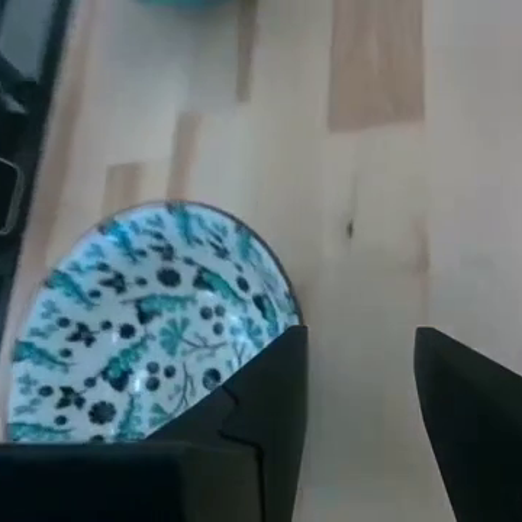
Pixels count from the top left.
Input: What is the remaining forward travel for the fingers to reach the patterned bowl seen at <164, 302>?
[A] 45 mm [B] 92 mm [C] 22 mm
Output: B
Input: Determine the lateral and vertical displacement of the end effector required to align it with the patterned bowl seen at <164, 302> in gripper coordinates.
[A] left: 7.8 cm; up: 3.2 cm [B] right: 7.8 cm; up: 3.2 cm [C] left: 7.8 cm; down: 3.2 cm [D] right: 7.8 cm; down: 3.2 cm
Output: C
